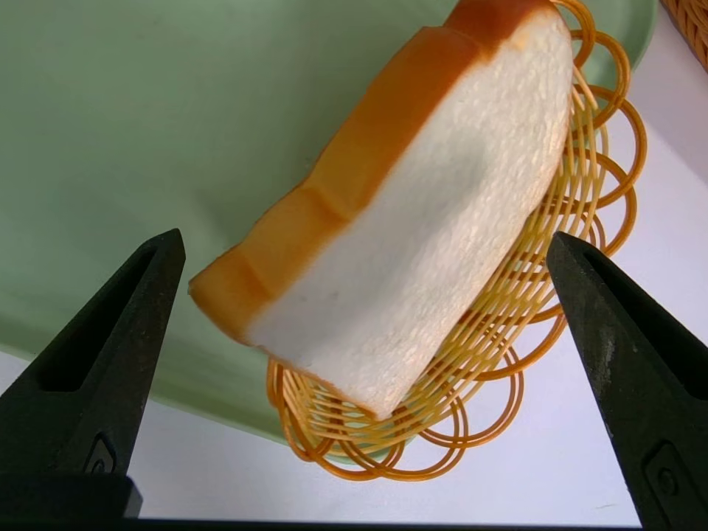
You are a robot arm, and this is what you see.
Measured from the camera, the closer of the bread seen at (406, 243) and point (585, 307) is point (585, 307).
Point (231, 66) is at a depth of 17.1 cm.
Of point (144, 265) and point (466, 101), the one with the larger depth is point (466, 101).
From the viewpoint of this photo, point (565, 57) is 15.2 cm away.
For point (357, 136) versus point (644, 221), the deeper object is point (644, 221).
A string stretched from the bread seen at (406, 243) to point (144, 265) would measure 7.0 cm.
